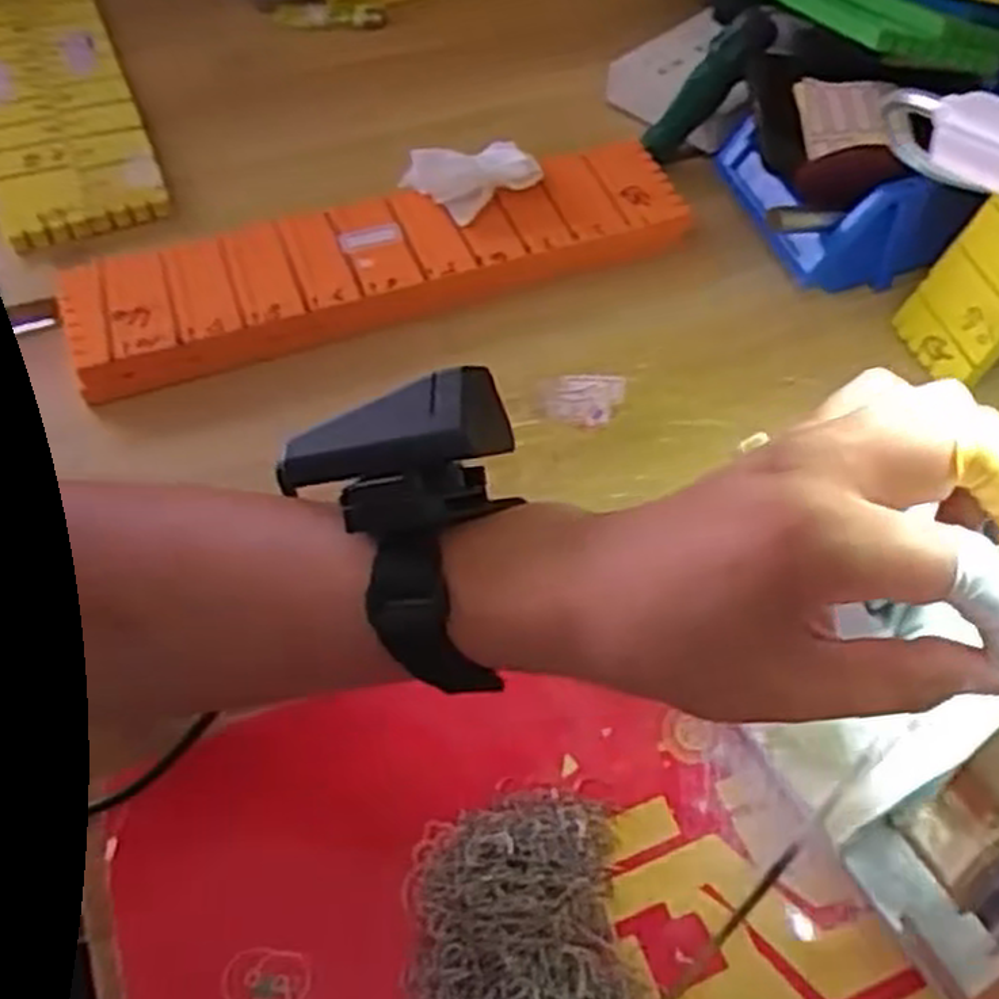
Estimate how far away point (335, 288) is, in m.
0.606
